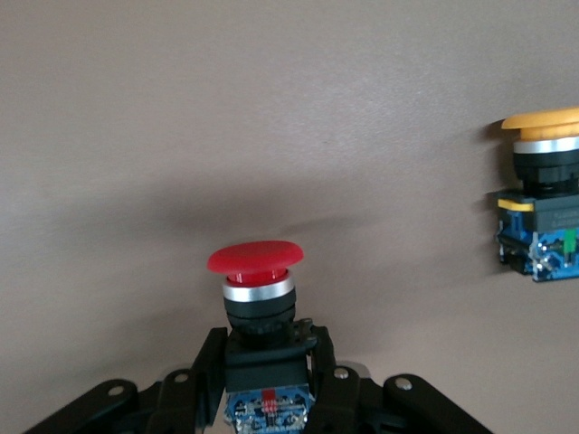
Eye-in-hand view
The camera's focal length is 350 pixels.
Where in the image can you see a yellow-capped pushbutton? x=541, y=194
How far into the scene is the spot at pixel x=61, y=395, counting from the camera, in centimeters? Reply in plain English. The spot at pixel x=61, y=395 is at a depth of 19.5cm.
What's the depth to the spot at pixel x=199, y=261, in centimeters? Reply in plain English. From the viewpoint of this photo, the spot at pixel x=199, y=261 is 18.4cm away.
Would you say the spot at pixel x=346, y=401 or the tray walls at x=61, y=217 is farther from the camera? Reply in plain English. No tray walls in view, so I can't say.
